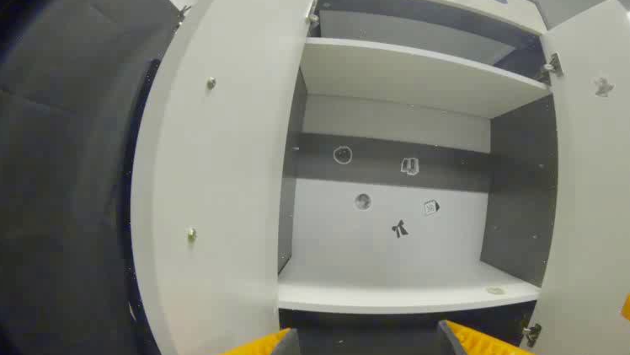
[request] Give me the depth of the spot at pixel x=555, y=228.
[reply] 29.5 cm
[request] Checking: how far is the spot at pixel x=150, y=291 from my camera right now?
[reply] 9.6 cm
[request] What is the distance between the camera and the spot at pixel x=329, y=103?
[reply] 58.6 cm
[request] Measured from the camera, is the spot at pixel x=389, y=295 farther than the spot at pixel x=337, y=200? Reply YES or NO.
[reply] NO
